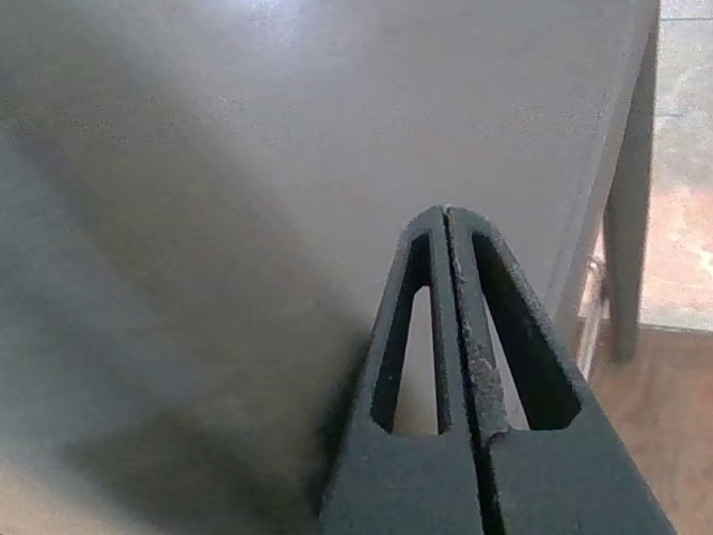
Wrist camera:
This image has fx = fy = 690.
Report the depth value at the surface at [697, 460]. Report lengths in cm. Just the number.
71.2
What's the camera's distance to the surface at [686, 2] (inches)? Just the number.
45.2
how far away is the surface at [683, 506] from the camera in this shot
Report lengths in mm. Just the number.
690
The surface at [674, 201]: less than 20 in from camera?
no
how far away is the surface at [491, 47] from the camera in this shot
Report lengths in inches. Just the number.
11.4
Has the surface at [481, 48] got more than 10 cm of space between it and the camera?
yes
